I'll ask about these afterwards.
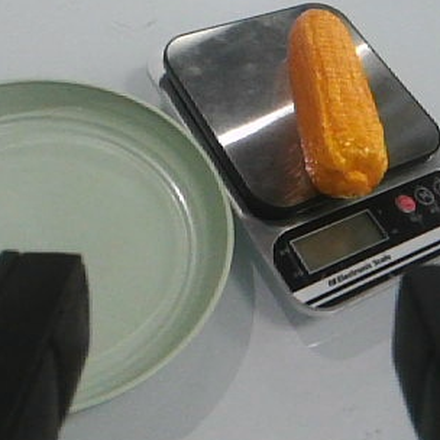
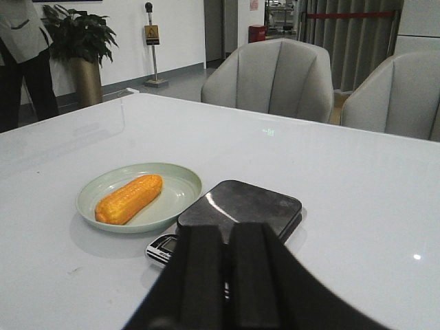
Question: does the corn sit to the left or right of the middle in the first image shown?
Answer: right

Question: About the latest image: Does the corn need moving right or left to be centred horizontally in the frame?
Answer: right

